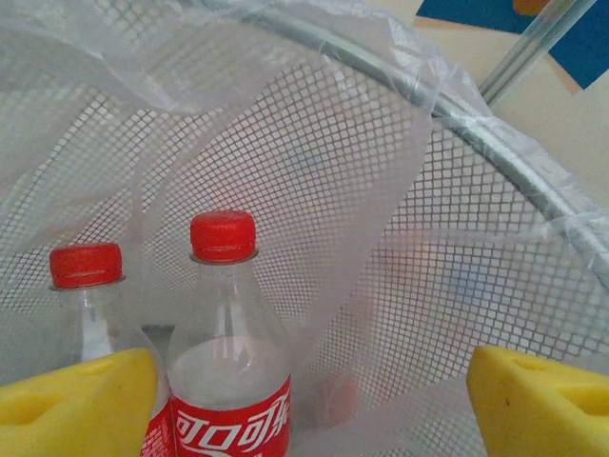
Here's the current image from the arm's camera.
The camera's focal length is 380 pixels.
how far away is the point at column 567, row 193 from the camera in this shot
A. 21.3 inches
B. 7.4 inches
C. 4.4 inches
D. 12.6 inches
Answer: C
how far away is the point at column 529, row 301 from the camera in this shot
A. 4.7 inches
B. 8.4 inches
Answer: A
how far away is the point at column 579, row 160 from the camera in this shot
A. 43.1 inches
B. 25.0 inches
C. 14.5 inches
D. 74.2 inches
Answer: B
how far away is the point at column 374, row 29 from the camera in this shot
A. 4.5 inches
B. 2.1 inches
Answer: A
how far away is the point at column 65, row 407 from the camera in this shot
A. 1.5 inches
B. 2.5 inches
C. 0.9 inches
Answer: B
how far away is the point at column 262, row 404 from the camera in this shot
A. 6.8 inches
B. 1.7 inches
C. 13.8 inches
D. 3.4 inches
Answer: A
